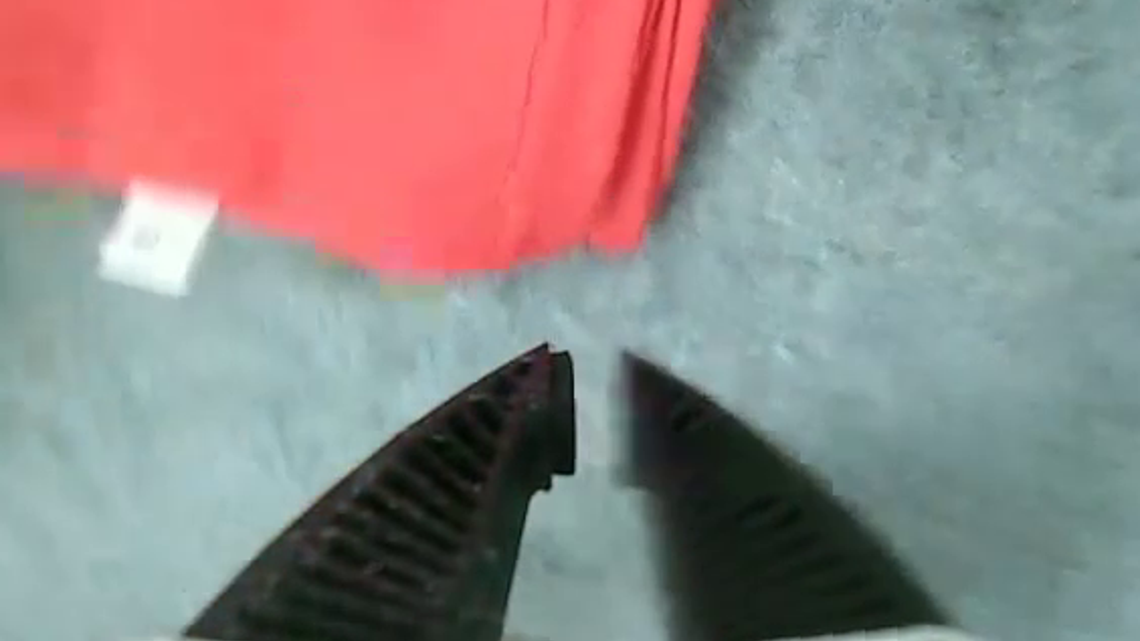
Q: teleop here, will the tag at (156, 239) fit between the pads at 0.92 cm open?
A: No
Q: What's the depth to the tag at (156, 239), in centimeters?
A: From the viewpoint of this photo, the tag at (156, 239) is 20.3 cm away.
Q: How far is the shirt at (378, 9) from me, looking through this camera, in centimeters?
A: In this image, the depth of the shirt at (378, 9) is roughly 18.3 cm.
